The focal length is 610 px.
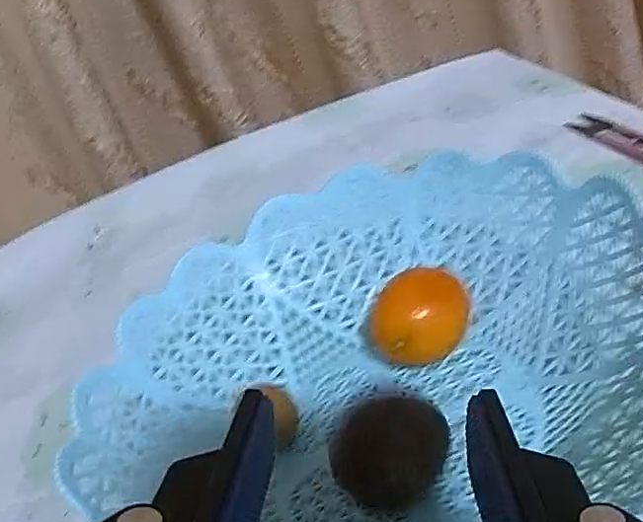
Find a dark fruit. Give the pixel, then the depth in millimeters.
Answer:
[388,451], 175 millimeters

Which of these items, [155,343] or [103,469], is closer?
[103,469]

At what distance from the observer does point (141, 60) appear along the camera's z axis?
27.68 inches

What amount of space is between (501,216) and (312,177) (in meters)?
0.20

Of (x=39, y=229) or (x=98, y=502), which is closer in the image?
(x=98, y=502)

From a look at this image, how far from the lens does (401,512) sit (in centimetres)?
18.2

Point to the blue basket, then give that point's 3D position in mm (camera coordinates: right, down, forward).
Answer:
(579, 281), at (94, 8, 208)

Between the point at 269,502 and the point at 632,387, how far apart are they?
0.13m

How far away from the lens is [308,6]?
0.64 m

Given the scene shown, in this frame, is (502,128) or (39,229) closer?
(502,128)

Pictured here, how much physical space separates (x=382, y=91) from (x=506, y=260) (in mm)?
298

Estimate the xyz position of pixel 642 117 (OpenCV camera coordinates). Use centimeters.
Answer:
(20.0, -9.0, 33.6)

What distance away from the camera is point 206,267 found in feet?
0.87

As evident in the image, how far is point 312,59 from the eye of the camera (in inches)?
27.39

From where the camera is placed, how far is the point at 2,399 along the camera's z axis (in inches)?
13.16

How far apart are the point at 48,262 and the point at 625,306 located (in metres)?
0.44

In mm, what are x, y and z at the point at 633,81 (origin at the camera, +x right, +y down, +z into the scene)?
(425, -248, 730)

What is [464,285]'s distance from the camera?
22.9 cm

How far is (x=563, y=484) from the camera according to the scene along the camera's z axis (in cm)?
8.4
